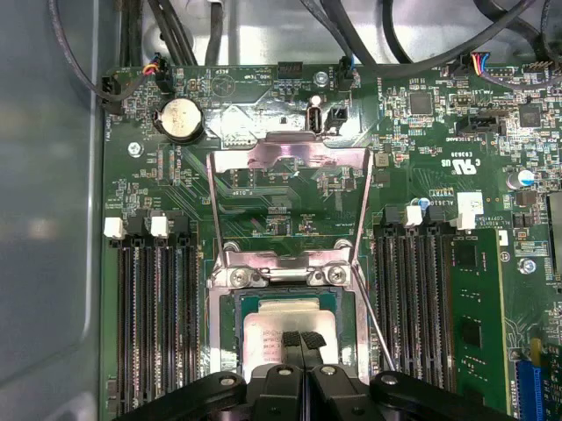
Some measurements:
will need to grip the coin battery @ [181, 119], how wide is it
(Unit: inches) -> 0.9 inches
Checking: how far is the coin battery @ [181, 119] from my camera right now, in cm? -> 17.0 centimetres
